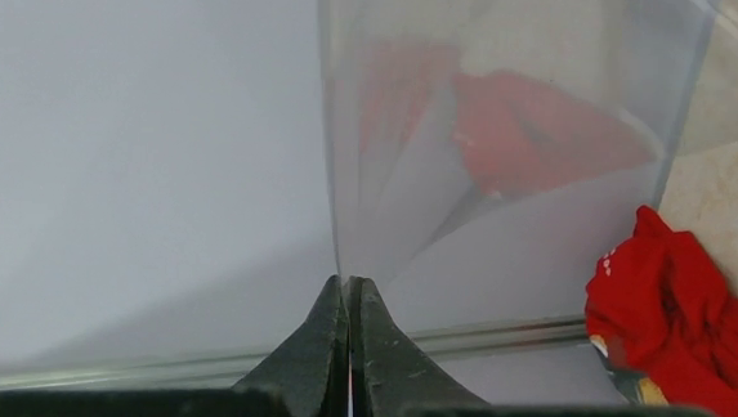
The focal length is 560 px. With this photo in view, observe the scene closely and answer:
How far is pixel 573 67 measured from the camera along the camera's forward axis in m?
0.595

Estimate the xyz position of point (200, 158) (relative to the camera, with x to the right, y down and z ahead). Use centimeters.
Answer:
(-18.2, -5.3, 59.3)

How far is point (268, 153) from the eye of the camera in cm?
60.4

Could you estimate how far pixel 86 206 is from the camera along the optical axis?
1.964 ft

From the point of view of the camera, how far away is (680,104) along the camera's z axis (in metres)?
0.626

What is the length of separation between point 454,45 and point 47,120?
418mm

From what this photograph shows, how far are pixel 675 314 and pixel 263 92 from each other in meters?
0.497

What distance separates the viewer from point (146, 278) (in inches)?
25.79

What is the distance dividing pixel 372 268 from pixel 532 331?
25.5 cm

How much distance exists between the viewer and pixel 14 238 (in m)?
0.602

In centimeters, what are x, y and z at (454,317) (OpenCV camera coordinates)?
(11.5, 14.8, 76.1)

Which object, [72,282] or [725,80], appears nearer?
[725,80]

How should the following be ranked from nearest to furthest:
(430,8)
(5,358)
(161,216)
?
(430,8) → (161,216) → (5,358)

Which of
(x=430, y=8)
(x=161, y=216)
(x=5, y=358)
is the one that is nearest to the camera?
(x=430, y=8)

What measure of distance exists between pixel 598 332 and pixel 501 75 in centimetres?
34.5

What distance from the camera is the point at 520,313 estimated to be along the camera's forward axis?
2.553 feet

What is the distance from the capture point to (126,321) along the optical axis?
681 mm

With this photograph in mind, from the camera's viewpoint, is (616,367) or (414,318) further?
(414,318)

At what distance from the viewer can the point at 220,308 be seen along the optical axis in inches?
27.30

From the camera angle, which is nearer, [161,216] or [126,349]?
[161,216]

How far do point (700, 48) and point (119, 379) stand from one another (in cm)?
77.5

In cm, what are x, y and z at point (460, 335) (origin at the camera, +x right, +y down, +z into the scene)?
(12.4, 17.3, 76.7)

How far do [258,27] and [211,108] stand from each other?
0.317ft
